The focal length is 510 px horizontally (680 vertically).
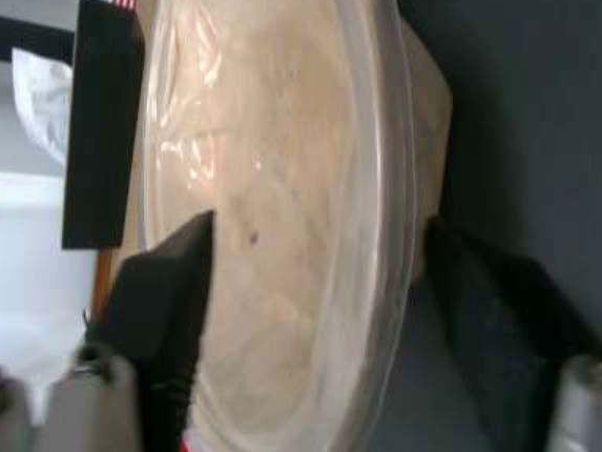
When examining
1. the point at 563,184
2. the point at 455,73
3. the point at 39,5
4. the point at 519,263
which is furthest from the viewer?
the point at 39,5

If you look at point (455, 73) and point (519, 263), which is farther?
point (455, 73)

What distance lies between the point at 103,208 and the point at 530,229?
610 mm

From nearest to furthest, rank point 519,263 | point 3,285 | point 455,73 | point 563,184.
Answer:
point 519,263
point 563,184
point 455,73
point 3,285

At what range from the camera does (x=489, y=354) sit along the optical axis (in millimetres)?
105

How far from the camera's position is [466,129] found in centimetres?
15.9

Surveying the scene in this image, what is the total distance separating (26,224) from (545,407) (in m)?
0.748

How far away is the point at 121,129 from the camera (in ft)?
2.052

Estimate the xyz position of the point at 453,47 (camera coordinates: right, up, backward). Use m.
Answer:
(0.048, 0.042, -0.165)

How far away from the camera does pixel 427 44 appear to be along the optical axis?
0.176 meters

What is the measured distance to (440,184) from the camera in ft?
0.542

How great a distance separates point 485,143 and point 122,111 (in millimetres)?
545

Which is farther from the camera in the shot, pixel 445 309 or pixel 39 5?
pixel 39 5

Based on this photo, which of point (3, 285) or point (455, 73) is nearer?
point (455, 73)

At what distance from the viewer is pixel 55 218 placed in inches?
28.42

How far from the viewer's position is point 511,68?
14.5 cm

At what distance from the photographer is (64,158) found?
0.663 metres

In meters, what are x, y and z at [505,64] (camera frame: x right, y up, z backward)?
(0.057, 0.034, -0.147)

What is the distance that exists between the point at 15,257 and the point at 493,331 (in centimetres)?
76.2

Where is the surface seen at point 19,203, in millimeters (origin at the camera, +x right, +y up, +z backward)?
(-392, 23, -695)

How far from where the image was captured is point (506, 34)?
147mm

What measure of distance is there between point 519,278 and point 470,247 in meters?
0.013

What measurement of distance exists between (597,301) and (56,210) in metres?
0.732
